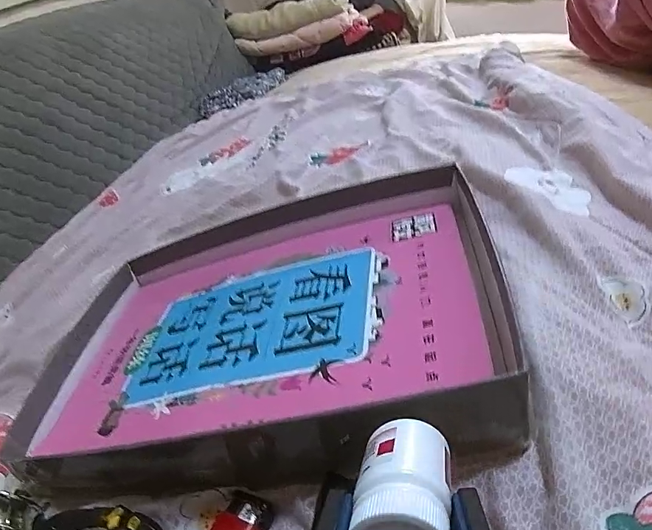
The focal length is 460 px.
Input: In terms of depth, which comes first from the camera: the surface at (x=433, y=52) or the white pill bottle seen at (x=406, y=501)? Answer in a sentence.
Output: The white pill bottle seen at (x=406, y=501) is nearer the lens.
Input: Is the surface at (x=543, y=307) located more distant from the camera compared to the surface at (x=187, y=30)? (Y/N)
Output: N.
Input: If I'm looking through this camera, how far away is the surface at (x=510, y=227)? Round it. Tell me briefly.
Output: Roughly 29 cm from the viewpoint.
